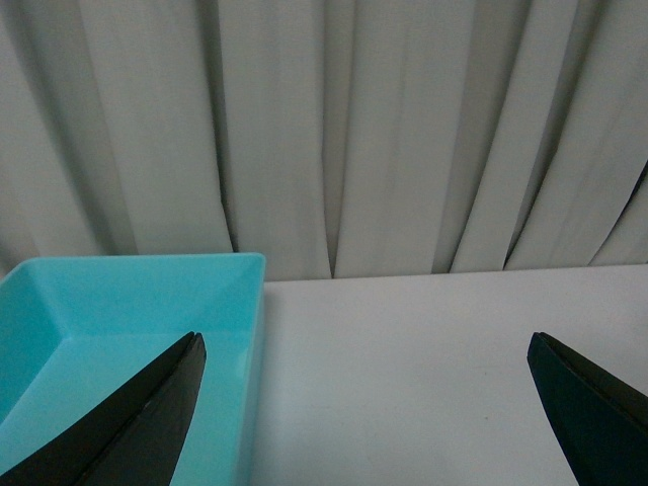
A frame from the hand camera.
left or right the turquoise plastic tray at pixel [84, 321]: left
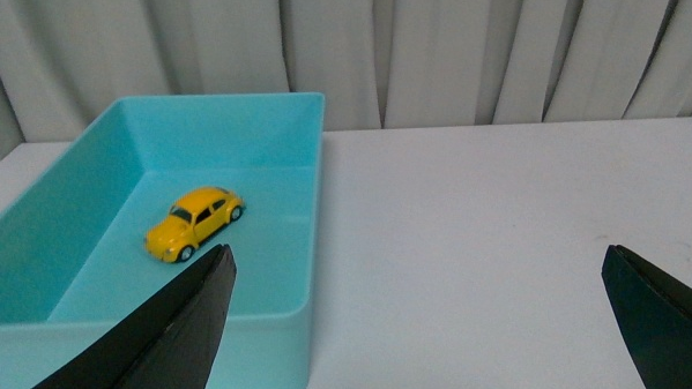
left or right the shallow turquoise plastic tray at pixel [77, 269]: left
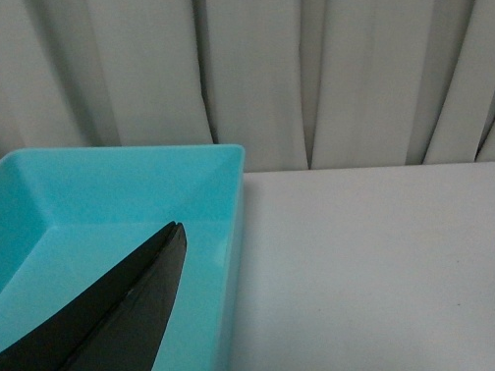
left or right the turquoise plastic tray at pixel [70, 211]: left
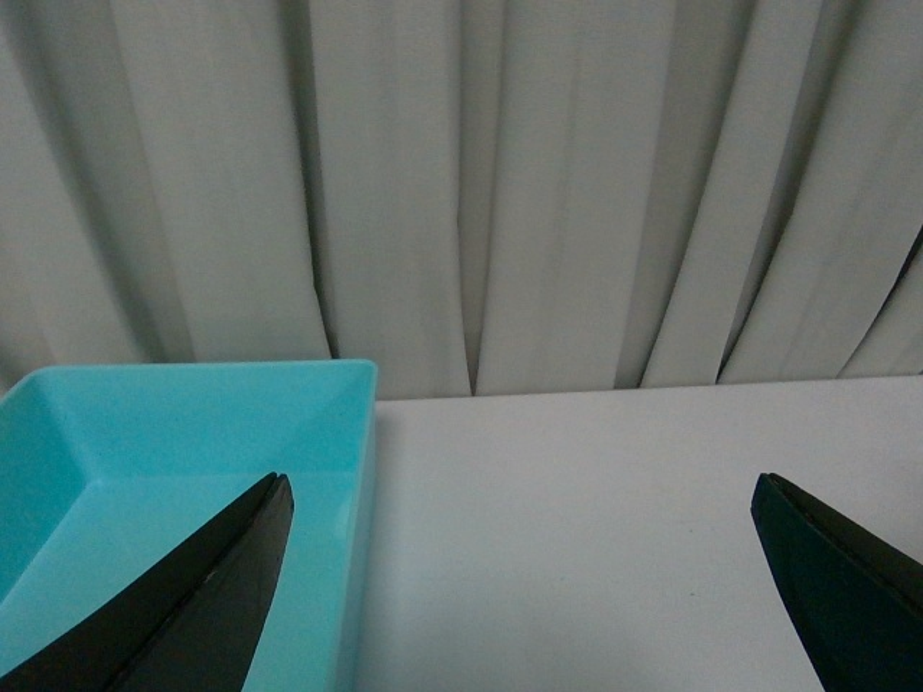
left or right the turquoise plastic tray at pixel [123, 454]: left
